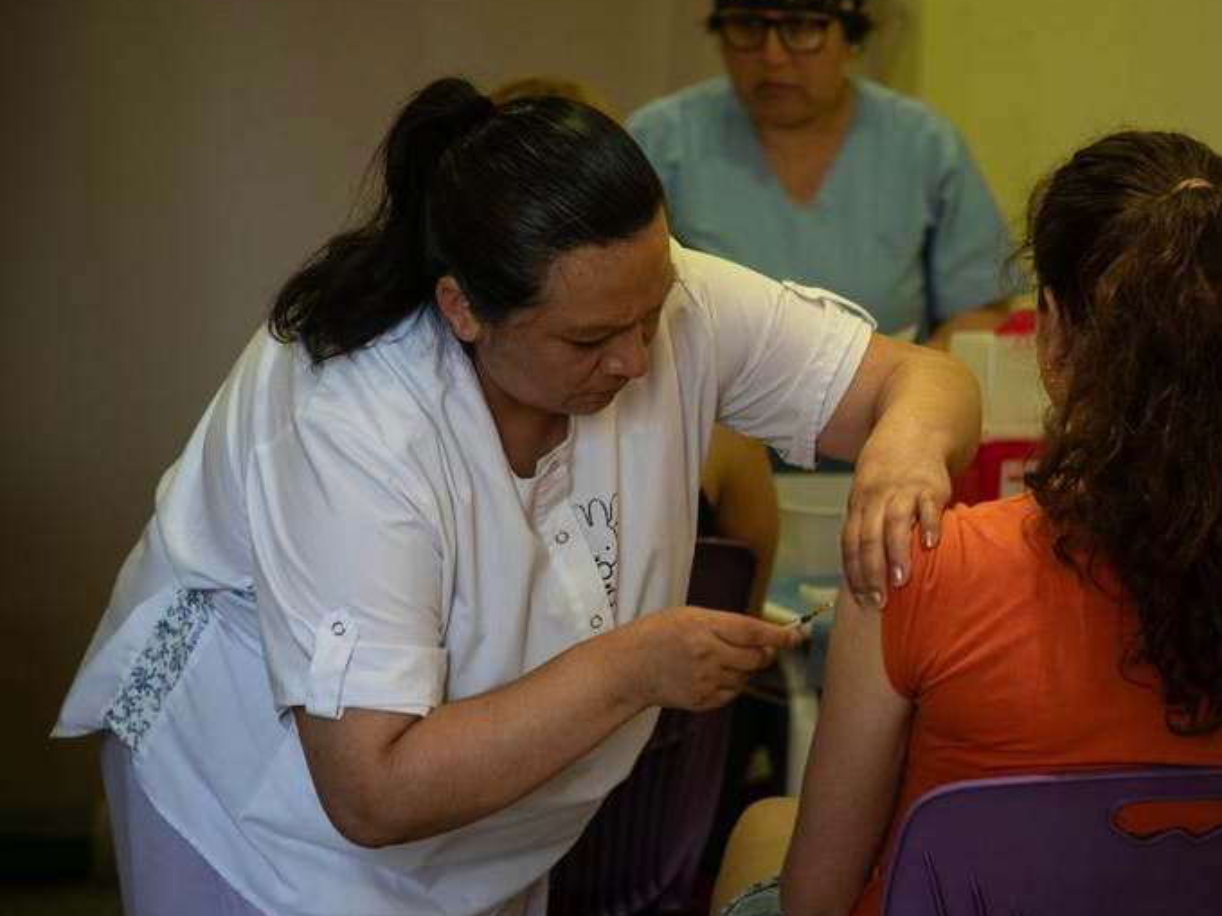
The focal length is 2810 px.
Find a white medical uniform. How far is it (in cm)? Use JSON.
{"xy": [423, 591], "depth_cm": 221.3}
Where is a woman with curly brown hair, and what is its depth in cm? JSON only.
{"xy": [1102, 556], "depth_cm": 214.8}
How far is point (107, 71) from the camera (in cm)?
456.2
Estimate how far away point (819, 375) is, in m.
2.526
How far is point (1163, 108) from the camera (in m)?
3.693
